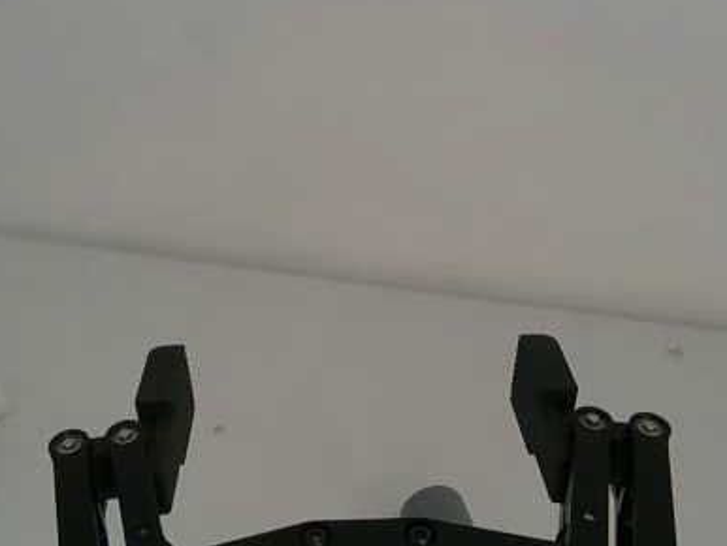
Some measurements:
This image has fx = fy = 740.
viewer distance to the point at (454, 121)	42 centimeters
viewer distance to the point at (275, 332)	43 centimeters
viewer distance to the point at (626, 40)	39 centimeters
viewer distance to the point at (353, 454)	35 centimeters
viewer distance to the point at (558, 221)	44 centimeters
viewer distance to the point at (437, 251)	47 centimeters
